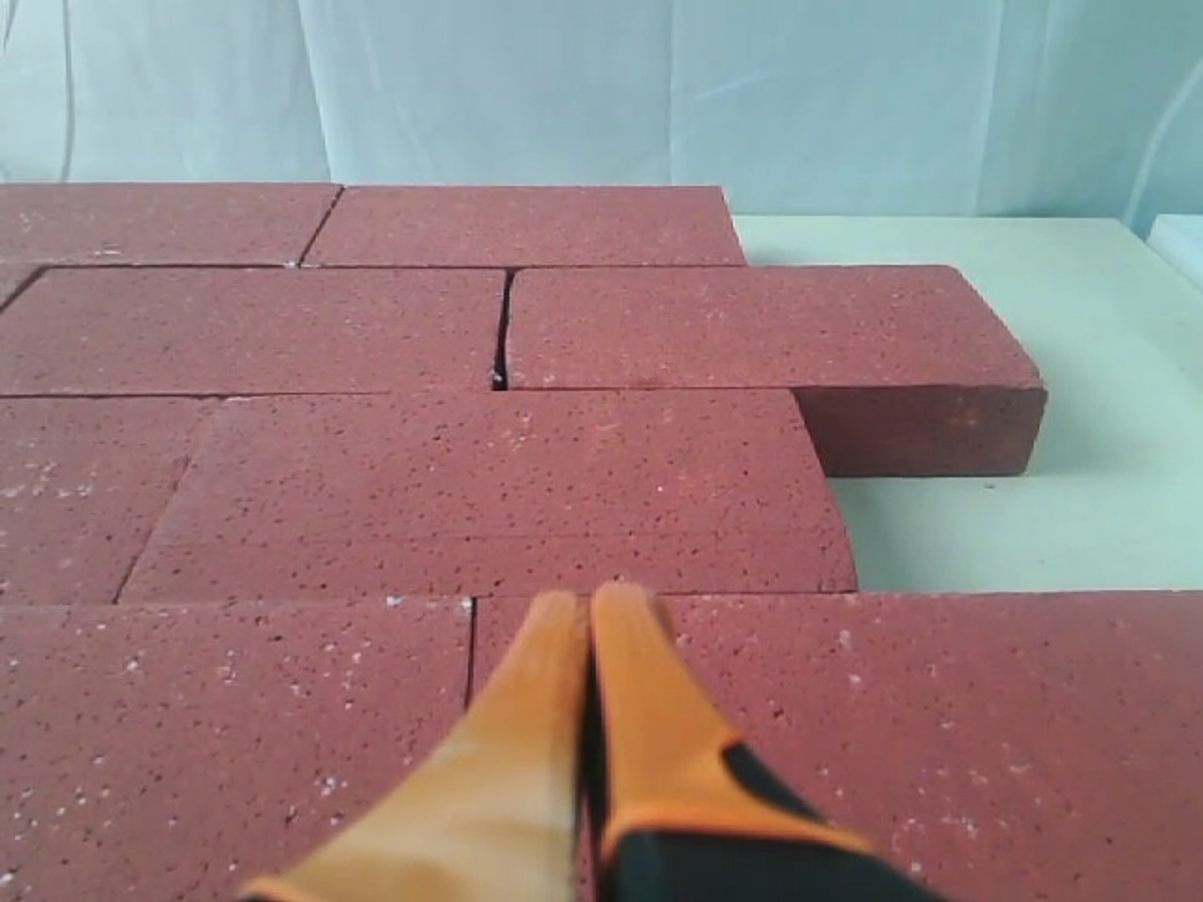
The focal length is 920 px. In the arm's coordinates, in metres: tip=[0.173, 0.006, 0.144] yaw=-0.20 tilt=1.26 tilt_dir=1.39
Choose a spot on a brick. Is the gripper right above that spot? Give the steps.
Brick: pixel (912, 384)
Where the gripper would land: below the picture
Error right in the picture ~ 0.132 m
Error up in the picture ~ 0.242 m
Picture right, in the arm's axes = (cos(yaw), sin(yaw)) = (cos(-0.20), sin(-0.20)) = (0.980, -0.199)
Picture up, in the arm's axes = (-sin(yaw), cos(yaw)) = (0.199, 0.980)
Move = error right * picture right + error up * picture up = 0.132 * (0.980, -0.199) + 0.242 * (0.199, 0.980) = (0.178, 0.211) m
Target = tip + move = (0.173, 0.006) + (0.178, 0.211) = (0.351, 0.217) m
Distance to move = sqrt(0.178**2 + 0.211**2) = 0.276 m
Lined up (within 0.02 m)? 0.276 >= 0.02, so no
